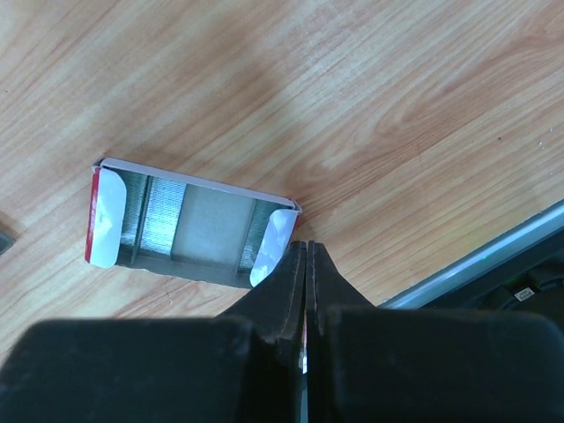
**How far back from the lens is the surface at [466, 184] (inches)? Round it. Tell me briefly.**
The depth at the surface at [466, 184] is 6 inches.

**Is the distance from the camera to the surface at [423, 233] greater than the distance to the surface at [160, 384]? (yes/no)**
yes

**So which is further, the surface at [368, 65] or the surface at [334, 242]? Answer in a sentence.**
When the surface at [368, 65] and the surface at [334, 242] are compared by camera distance, the farther is the surface at [334, 242].

